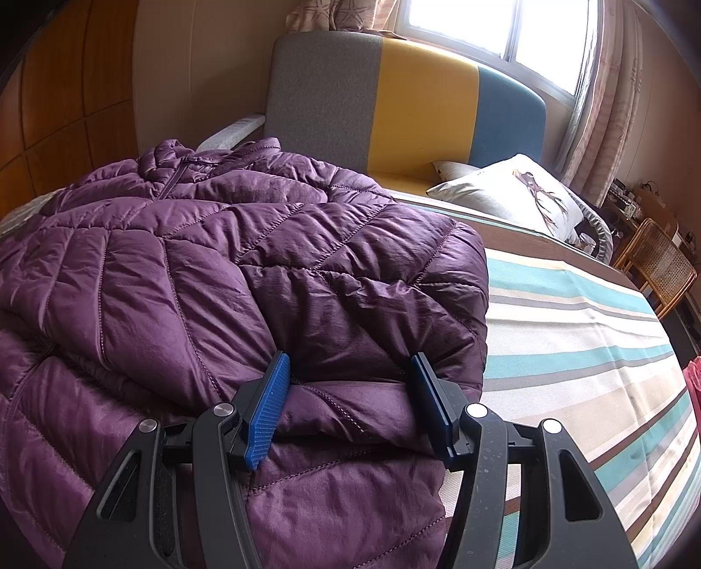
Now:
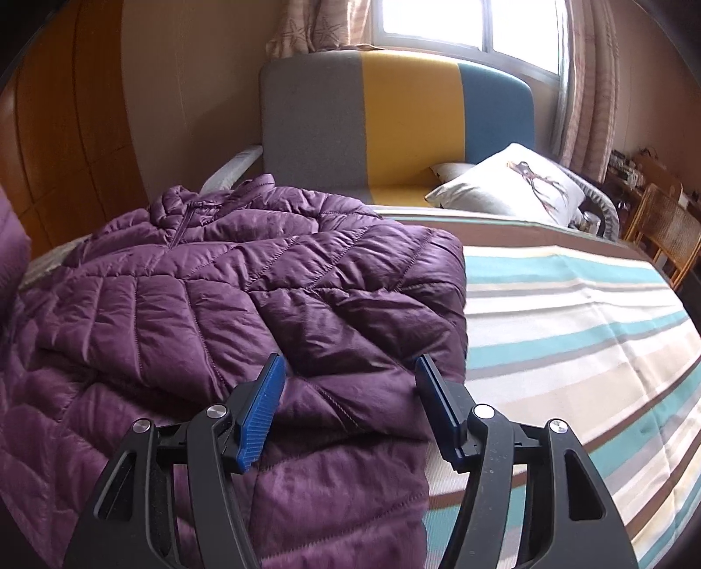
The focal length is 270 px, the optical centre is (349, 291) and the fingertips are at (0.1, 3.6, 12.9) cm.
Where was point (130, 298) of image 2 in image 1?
[99, 254]
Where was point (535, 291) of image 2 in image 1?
[544, 304]
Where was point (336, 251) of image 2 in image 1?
[347, 226]
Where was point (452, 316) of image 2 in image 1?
[475, 324]
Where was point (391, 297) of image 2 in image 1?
[409, 295]
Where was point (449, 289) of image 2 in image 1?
[475, 292]
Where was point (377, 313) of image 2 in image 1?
[392, 315]
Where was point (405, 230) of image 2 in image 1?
[426, 215]
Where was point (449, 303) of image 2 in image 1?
[473, 309]
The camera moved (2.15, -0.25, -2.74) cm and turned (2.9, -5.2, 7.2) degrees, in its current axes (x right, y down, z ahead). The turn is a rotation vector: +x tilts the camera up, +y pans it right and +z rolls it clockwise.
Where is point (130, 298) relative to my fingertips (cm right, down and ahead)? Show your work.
In image 1: (99, 254)
Lens distortion: too large to triangulate
Depth ≈ 13.7 cm
Right of the camera ≈ -14.7 cm
Down from the camera ≈ 0.5 cm
Offset = (right, down, depth) - fingertips = (-14.7, 0.5, 13.7) - (0.1, 3.6, 12.9) = (-14.8, -3.1, 0.8) cm
Would closing now pinch that exact spot? no
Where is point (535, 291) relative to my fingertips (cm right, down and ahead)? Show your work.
In image 1: (544, 304)
Lens distortion: too large to triangulate
Depth ≈ 20.9 cm
Right of the camera ≈ 17.4 cm
Down from the camera ≈ 0.1 cm
Offset = (right, down, depth) - fingertips = (17.4, 0.1, 20.9) - (0.1, 3.6, 12.9) = (17.3, -3.5, 8.0) cm
Would closing now pinch that exact spot? no
